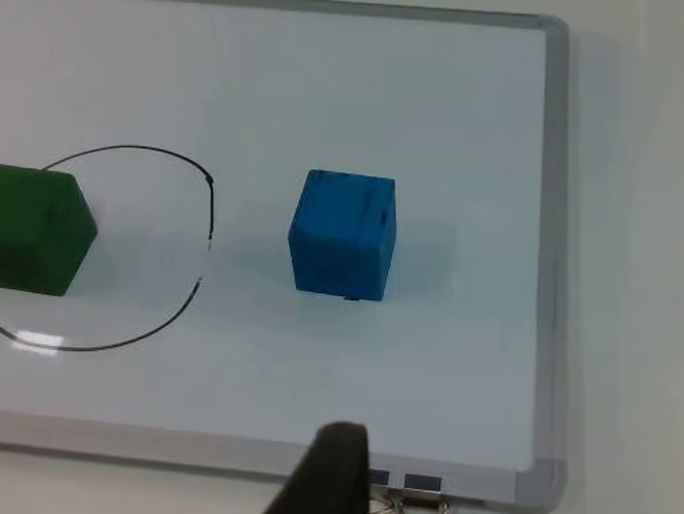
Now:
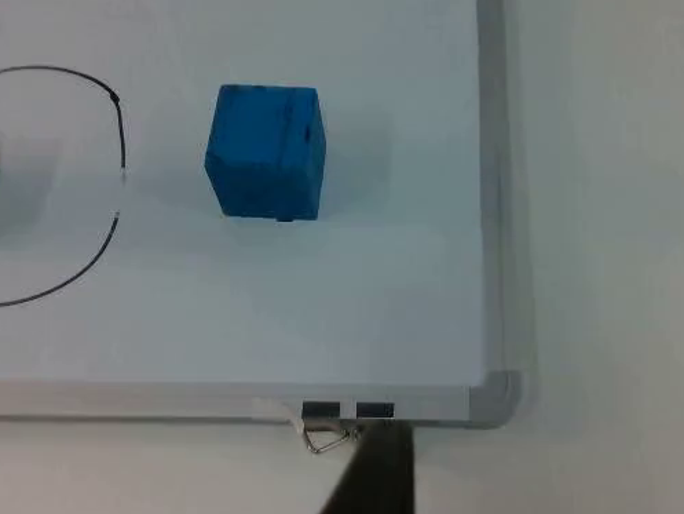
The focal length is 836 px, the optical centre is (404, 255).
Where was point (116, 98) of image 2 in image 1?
[210, 180]
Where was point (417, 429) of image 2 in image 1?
[462, 510]
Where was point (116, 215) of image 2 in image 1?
[198, 280]
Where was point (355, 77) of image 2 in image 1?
[429, 181]
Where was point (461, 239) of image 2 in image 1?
[518, 331]
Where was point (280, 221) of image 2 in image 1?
[347, 299]
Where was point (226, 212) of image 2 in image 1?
[298, 286]
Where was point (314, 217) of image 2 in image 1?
[379, 298]
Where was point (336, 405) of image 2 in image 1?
[385, 474]
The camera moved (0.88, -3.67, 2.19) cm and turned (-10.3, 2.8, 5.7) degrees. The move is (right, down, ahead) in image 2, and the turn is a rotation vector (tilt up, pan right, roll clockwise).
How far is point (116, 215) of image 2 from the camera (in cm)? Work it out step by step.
Match in image 1: (198, 280)
Lens distortion: small
With the camera's turn undone = (198, 280) rotated by (10.3, -2.8, -5.7) degrees = (148, 151)
Disparity in y = 151 - 215 = -64 px
Pixels from centre = 151 - 255 = -104 px
Depth = (focal length · move down - pixels from centre · move ahead) / disparity = (836 · (-3.67) - (-104) · 2.19) / (-64) = (-3068.12 - (-227.76)) / (-64) = -2840.36 / (-64) = 44.4 cm
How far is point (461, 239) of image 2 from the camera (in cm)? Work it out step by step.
Match in image 1: (518, 331)
Lens distortion: small
With the camera's turn undone = (518, 331) rotated by (10.3, -2.8, -5.7) degrees = (476, 171)
Disparity in y = 171 - 239 = -68 px
Pixels from centre = 171 - 255 = -84 px
Depth = (focal length · move down - pixels from centre · move ahead) / disparity = (836 · (-3.67) - (-84) · 2.19) / (-68) = (-3068.12 - (-183.96)) / (-68) = -2884.16 / (-68) = 42.4 cm
